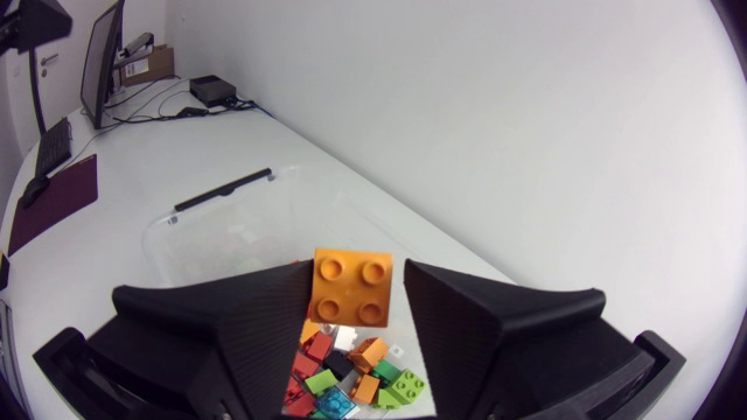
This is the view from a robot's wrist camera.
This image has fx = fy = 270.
the orange brick at 351,289 width (real) (mm): 33
range to the green brick at 405,389 (mm): 223
